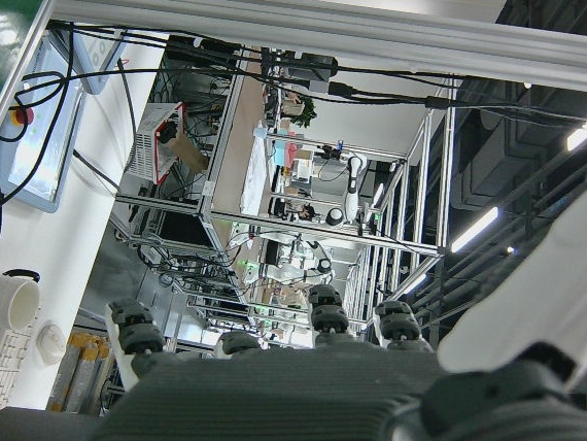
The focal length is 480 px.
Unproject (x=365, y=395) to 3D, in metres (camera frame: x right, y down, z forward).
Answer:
(0.017, 0.041, 0.113)

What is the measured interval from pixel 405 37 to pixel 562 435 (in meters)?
0.55

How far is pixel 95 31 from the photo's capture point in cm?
64.1

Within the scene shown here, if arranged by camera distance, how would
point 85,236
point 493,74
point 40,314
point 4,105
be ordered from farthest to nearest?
point 85,236, point 40,314, point 493,74, point 4,105

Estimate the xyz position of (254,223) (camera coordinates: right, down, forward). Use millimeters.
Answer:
(-192, 13, 2366)

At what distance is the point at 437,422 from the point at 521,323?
2.8cm

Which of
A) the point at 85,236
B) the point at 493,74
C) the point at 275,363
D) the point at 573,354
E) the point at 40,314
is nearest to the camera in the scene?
the point at 573,354

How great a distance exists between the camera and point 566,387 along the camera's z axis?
3.84 inches

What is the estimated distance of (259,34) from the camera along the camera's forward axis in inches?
23.12

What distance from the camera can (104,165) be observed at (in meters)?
1.18

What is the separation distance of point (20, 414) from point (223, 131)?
183.4 centimetres

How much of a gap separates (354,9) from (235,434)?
0.57 metres

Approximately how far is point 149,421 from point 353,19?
0.56 m

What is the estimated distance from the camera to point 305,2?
1.922 ft

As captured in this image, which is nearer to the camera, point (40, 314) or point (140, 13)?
point (140, 13)

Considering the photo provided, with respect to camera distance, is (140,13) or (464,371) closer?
(464,371)

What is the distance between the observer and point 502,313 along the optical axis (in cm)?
10.8

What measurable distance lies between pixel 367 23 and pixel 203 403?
1.807 feet

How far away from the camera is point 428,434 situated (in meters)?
0.10

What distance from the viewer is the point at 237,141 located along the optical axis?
2681 mm

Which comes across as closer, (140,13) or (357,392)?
(357,392)

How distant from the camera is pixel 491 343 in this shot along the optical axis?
10.7 cm

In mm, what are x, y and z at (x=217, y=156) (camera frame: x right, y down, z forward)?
(-376, -320, 2364)
